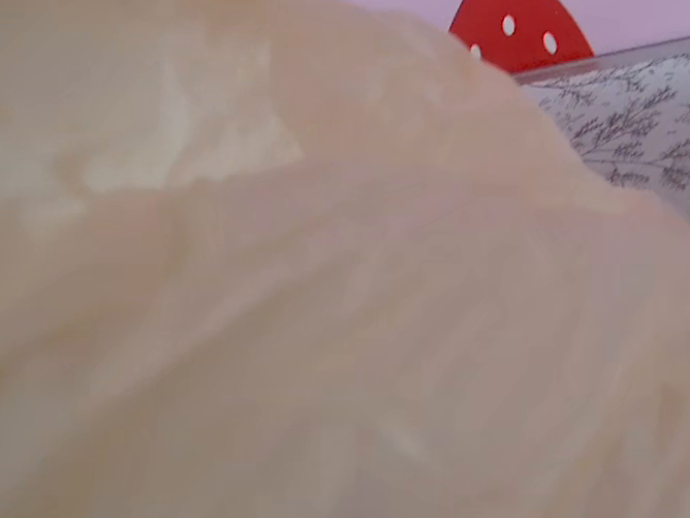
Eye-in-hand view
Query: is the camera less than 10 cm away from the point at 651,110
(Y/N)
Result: N.
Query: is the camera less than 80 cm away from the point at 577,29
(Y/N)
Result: Y.
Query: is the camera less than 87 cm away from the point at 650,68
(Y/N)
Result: Y.
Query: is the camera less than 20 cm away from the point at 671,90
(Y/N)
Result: N.
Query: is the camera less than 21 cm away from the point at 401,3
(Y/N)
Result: N.
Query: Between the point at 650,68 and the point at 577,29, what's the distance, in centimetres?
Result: 8.5
